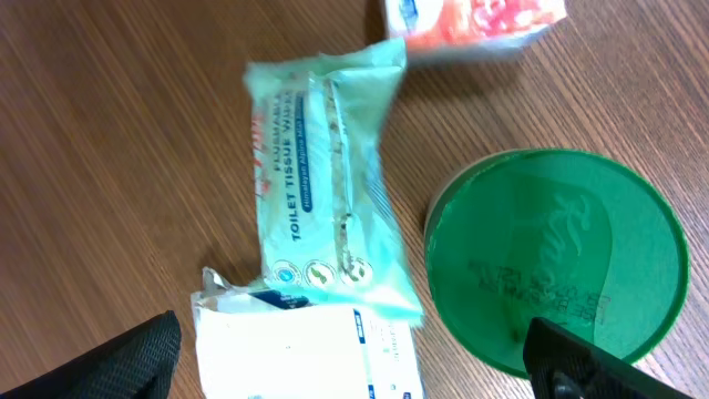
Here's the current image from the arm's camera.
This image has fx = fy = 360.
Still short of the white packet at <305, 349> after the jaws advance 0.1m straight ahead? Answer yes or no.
no
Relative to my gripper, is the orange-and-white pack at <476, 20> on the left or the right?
right
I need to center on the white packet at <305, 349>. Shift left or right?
left
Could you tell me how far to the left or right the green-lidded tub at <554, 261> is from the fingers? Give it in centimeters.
right 5.5cm
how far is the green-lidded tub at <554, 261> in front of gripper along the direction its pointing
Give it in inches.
approx. 0.3in
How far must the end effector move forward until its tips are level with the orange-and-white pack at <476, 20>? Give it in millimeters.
approx. 102mm
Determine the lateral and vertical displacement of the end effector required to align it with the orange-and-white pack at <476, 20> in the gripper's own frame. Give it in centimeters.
right 5.4cm; up 7.7cm
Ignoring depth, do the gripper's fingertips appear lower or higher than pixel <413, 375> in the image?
higher
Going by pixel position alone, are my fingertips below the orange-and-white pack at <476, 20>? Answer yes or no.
yes
